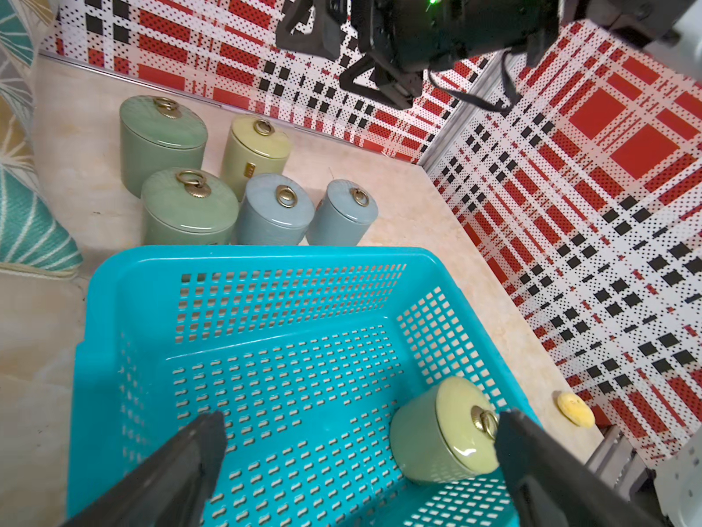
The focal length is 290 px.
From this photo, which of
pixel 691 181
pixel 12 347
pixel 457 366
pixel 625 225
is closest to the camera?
pixel 12 347

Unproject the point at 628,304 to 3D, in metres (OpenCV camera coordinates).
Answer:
(0.546, 0.074, 0.567)

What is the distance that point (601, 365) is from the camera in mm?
603

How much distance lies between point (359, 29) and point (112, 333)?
0.828 ft

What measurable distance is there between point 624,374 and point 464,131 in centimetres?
65.3

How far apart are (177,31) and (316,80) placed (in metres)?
0.26

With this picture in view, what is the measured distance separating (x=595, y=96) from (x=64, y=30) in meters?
0.94

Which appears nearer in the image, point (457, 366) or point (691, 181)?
point (457, 366)

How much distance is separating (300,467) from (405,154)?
0.80m

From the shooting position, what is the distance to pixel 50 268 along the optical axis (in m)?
0.20

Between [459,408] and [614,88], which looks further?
[614,88]

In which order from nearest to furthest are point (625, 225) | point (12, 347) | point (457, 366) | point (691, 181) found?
point (12, 347)
point (457, 366)
point (691, 181)
point (625, 225)

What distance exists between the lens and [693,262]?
496 mm

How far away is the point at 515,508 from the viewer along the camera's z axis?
0.281ft

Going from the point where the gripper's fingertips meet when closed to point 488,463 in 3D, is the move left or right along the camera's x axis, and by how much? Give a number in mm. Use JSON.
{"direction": "right", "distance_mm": 119}

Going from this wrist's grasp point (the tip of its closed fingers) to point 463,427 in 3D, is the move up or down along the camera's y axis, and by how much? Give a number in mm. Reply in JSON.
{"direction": "down", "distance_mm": 91}

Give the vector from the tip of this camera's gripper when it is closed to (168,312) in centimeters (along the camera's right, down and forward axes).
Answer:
(-14.8, -1.3, 14.4)

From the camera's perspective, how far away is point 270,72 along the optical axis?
0.58 meters

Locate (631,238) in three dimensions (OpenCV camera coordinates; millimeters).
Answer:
(546, -46, 560)

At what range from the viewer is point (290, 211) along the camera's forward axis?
33.2cm

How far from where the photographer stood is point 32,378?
0.729 feet

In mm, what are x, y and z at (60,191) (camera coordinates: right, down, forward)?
(-300, -70, 312)

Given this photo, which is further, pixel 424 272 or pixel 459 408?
pixel 424 272

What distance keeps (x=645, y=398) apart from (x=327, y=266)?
0.68 metres

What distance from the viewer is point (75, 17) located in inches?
16.97

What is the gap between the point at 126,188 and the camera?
1.152ft

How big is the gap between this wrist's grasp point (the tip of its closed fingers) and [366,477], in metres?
0.25
